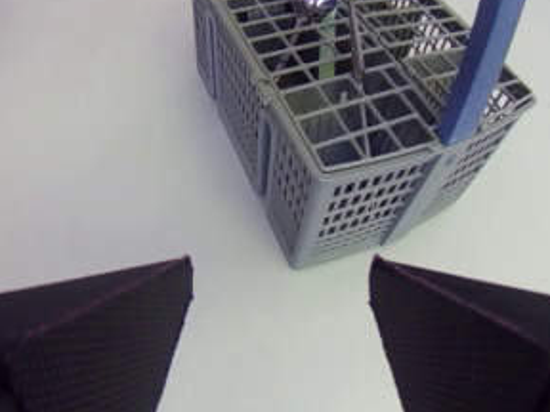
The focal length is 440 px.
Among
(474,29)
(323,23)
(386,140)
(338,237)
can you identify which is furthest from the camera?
(338,237)

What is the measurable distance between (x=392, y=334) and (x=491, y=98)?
0.555ft

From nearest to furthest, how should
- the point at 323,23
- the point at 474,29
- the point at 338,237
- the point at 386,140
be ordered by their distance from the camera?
the point at 474,29
the point at 386,140
the point at 323,23
the point at 338,237

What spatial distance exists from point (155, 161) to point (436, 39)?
8.52 inches

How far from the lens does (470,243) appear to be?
0.301 meters

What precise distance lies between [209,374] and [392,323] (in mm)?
178

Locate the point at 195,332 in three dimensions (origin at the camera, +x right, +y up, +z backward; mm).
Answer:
(-49, -80, -260)

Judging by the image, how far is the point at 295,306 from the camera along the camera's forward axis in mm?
272

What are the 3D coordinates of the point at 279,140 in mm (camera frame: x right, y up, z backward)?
(2, 33, -214)

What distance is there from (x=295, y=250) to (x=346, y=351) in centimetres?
7.2

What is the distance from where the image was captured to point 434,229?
30.5 centimetres

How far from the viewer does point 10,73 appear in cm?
35.9

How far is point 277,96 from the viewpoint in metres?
0.199

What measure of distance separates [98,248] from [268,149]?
0.451 ft

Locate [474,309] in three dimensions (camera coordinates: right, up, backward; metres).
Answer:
(0.031, -0.017, -0.063)

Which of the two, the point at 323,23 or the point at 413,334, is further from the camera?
the point at 323,23

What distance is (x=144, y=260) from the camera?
0.920 ft

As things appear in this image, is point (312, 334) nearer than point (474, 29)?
No

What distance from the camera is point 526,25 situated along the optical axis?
46.0cm

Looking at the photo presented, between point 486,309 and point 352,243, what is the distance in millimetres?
208

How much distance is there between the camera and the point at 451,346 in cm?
6.9

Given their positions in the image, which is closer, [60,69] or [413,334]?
[413,334]

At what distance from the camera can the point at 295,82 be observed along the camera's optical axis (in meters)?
0.216
